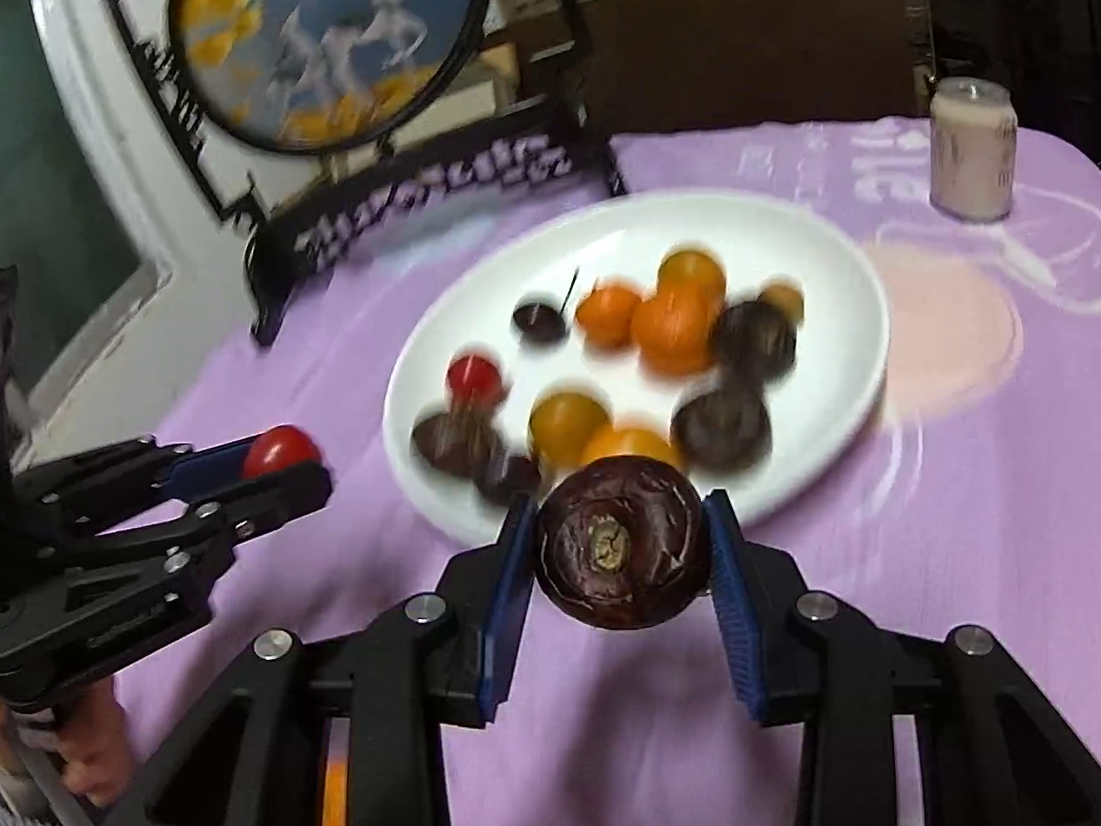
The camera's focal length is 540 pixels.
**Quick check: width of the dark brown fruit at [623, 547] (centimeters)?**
Roughly 3.5 cm.

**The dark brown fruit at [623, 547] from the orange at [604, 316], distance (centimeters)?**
Roughly 17.3 cm.

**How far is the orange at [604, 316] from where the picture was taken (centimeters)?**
Roughly 26.7 cm.

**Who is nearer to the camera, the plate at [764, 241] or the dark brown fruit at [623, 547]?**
The dark brown fruit.

